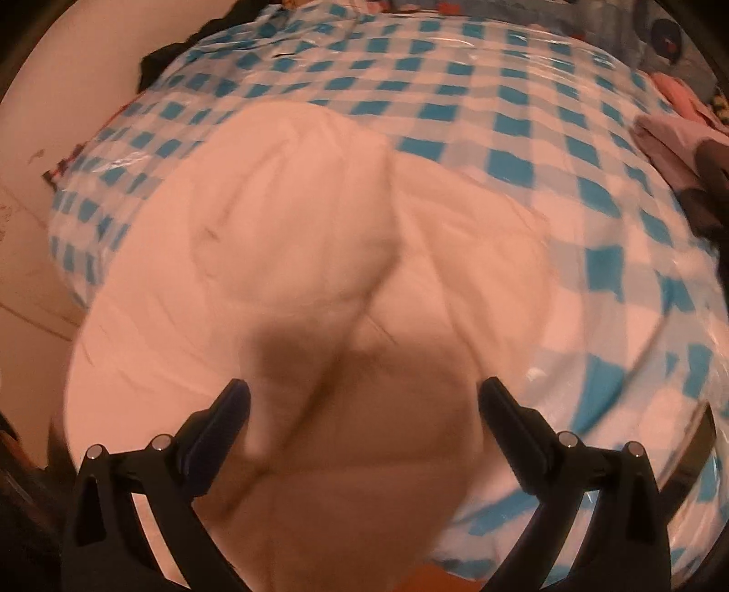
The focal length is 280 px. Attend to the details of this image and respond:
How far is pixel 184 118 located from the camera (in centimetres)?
45.4

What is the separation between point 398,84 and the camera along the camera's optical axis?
1.269 feet

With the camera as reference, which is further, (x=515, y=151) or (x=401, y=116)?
(x=401, y=116)

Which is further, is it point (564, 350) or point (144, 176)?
point (144, 176)

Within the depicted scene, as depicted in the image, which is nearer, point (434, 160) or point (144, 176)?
point (434, 160)

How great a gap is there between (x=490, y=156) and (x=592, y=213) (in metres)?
0.128

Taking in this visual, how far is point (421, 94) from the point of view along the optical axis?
0.356 meters

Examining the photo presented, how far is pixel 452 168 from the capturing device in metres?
0.256

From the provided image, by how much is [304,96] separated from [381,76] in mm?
154

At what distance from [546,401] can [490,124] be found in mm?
330

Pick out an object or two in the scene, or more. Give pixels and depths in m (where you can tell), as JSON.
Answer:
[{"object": "pale cream garment", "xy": [292, 255]}, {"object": "blue-and-white checked plastic cover", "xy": [524, 137], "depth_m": 0.265}]

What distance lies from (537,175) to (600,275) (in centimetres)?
12.7

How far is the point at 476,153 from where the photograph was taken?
0.260 meters

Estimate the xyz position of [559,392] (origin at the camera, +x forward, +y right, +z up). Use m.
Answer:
(0.160, 0.142, -0.065)

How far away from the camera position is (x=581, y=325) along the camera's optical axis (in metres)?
0.173

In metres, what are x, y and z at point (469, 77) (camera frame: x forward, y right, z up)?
(0.366, 0.195, 0.422)

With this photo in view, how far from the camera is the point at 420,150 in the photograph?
0.925ft

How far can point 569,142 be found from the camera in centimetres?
25.6
